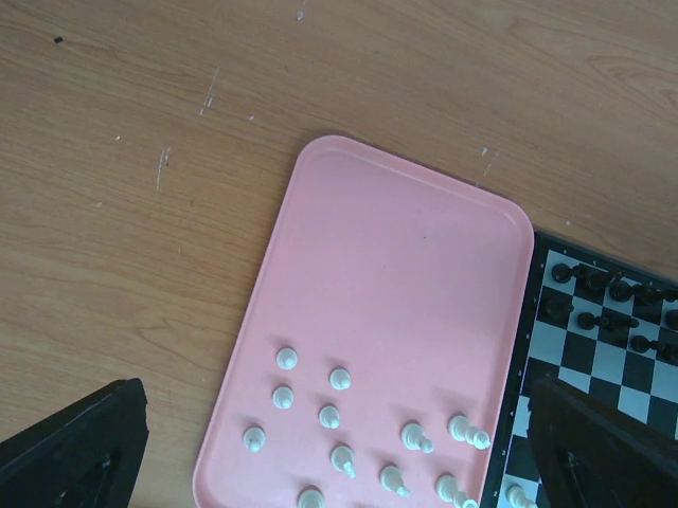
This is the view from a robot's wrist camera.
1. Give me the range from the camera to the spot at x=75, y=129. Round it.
31 cm.
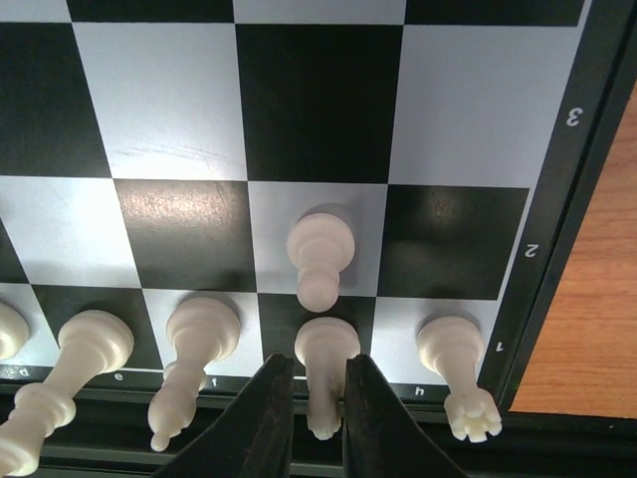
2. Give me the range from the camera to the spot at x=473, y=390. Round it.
9 cm.
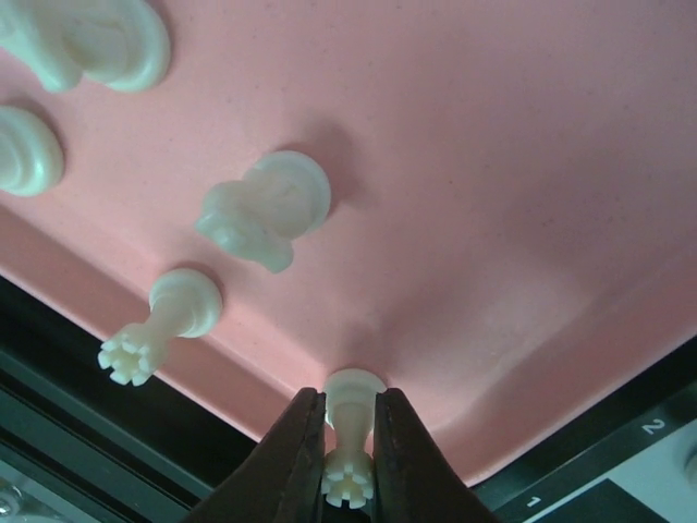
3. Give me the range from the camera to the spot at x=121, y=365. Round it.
8 cm.
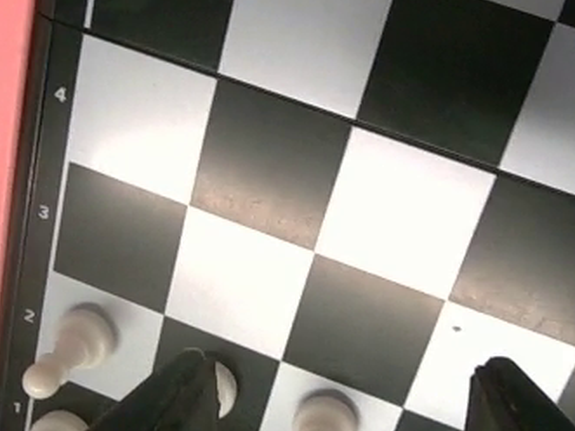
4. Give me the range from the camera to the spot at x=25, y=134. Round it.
17 cm.
